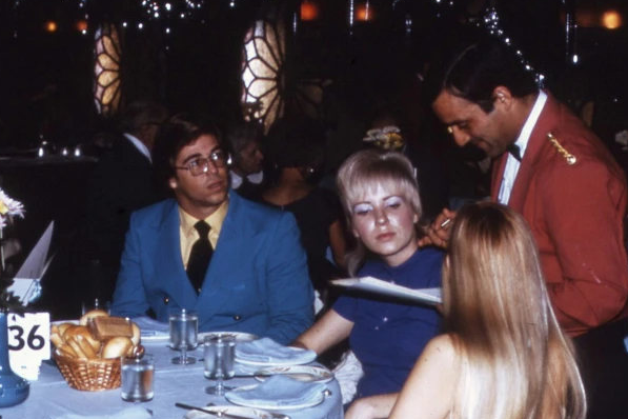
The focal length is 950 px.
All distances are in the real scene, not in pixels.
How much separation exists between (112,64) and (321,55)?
10.8ft

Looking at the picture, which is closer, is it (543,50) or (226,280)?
(226,280)

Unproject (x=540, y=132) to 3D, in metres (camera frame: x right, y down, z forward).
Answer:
(0.67, -0.23, 2.85)

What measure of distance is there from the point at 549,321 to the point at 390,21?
36.3ft

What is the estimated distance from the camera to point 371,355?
9.49 ft

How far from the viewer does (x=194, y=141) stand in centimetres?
348

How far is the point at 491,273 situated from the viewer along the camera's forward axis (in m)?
1.97

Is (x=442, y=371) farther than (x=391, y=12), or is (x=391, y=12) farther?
(x=391, y=12)

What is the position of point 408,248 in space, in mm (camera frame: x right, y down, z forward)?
(293, 122, 2977)

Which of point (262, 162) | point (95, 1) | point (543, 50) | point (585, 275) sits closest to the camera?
point (585, 275)

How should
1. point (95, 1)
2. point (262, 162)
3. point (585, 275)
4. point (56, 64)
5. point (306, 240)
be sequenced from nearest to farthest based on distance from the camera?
point (585, 275) → point (306, 240) → point (262, 162) → point (95, 1) → point (56, 64)

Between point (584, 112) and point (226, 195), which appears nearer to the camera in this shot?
point (226, 195)

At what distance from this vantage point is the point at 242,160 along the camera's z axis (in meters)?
5.97

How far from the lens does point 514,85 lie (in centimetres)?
286

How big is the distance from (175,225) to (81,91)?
1336 cm

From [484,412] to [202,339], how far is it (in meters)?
1.18

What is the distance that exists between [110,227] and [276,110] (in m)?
5.29

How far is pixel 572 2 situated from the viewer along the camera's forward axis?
8.28 meters

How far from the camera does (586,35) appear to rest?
41.3ft

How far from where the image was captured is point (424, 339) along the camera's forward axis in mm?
2844

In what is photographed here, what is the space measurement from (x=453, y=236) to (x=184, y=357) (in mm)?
957

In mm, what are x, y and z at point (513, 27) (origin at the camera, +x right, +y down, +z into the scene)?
(2045, -1859, 9841)

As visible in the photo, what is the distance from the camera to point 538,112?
2.89 metres
